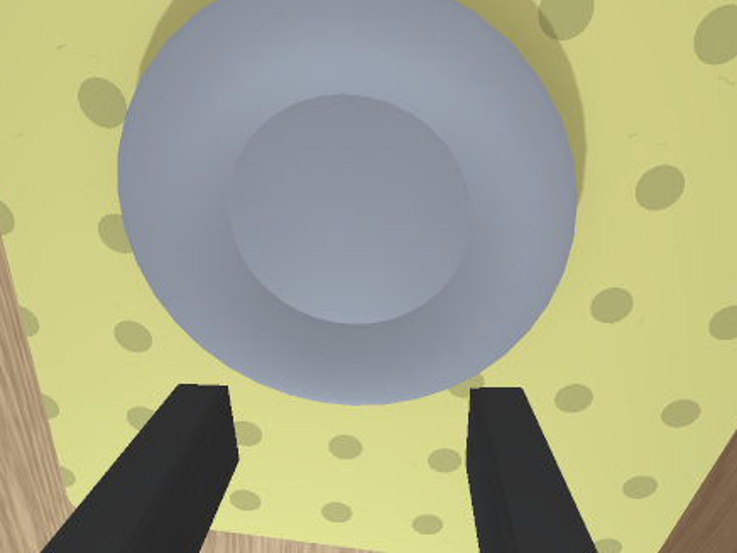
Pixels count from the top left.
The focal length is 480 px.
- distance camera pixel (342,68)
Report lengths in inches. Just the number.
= 6.7
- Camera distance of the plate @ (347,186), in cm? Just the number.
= 19.5
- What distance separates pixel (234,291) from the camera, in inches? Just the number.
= 8.6
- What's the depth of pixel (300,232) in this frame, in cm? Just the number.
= 20.7
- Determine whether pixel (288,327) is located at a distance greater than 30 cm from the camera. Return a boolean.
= False
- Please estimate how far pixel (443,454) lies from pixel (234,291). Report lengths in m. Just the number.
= 0.146
